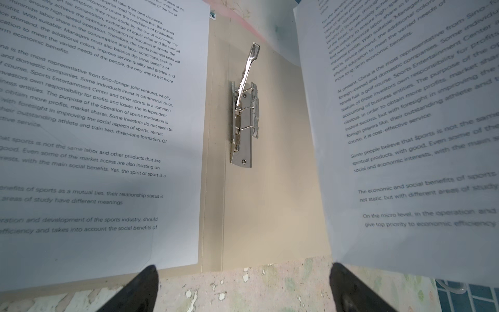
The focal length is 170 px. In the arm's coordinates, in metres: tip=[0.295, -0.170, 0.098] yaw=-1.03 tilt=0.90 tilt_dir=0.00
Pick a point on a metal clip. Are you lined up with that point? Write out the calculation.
Metal clip: at (244, 121)
Going straight down, the gripper lands at: (190, 249)
Error right in the image: about 0.056 m
Error up in the image: about 0.138 m
Image right, in the arm's axes = (cos(yaw), sin(yaw)) = (cos(-1.03), sin(-1.03)) = (0.515, -0.857)
Image up, in the arm's axes = (-sin(yaw), cos(yaw)) = (0.857, 0.515)
Move = error right * image right + error up * image up = 0.056 * (0.515, -0.857) + 0.138 * (0.857, 0.515) = (0.147, 0.023) m
New position = tip + move = (0.295, -0.170) + (0.147, 0.023) = (0.442, -0.147) m
Length of the move = sqrt(0.147^2 + 0.023^2) = 0.149 m
Lined up (within 0.02 m)? 0.149 >= 0.02, so no
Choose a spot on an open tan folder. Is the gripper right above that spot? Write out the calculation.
Open tan folder: at (269, 216)
Going straight down, the gripper lands at: (190, 249)
Error right in the image: about 0.099 m
Error up in the image: about 0.028 m
Image right, in the arm's axes = (cos(yaw), sin(yaw)) = (cos(-1.03), sin(-1.03)) = (0.515, -0.857)
Image up, in the arm's axes = (-sin(yaw), cos(yaw)) = (0.857, 0.515)
Move = error right * image right + error up * image up = 0.099 * (0.515, -0.857) + 0.028 * (0.857, 0.515) = (0.075, -0.070) m
New position = tip + move = (0.295, -0.170) + (0.075, -0.070) = (0.370, -0.240) m
Length of the move = sqrt(0.075^2 + (-0.070)^2) = 0.103 m
Lined up (within 0.02 m)? 0.103 >= 0.02, so no
